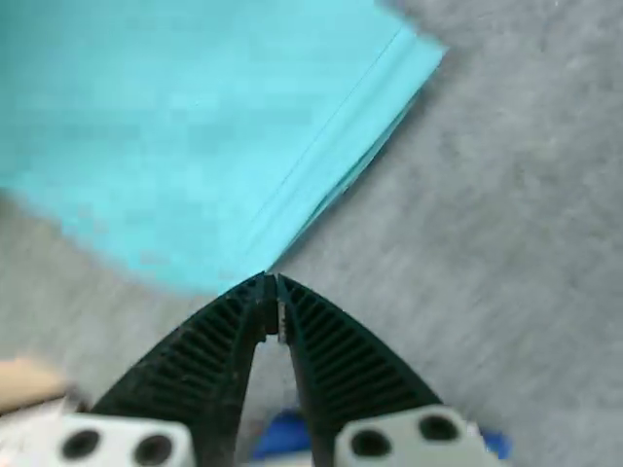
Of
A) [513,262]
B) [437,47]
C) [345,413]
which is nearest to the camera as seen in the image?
[345,413]

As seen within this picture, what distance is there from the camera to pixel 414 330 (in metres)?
0.232

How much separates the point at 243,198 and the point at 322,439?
0.442ft

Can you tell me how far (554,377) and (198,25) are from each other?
253mm

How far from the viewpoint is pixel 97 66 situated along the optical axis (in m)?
0.180

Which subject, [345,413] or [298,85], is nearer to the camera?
[345,413]

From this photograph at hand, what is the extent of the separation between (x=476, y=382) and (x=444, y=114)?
0.494 feet

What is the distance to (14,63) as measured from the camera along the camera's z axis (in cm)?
17.9

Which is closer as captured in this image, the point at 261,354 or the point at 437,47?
the point at 437,47

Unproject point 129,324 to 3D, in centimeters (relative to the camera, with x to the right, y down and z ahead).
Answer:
(-9.0, 5.0, 22.6)

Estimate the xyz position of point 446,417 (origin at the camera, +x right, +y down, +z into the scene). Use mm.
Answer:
(25, 34, 79)

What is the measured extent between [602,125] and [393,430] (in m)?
0.182

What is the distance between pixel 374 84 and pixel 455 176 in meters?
0.055

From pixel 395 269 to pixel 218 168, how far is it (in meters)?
0.097

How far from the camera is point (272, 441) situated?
0.795ft

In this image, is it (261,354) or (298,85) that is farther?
(261,354)

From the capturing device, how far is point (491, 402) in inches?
9.95

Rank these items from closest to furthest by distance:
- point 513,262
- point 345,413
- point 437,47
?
point 345,413 < point 437,47 < point 513,262

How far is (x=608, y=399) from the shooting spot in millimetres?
256

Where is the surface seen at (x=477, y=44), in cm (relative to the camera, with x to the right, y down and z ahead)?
(6.9, -7.3, 17.9)

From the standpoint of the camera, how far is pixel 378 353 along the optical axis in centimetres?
9.7

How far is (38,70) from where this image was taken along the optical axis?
0.180m

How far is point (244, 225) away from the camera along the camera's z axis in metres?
0.206
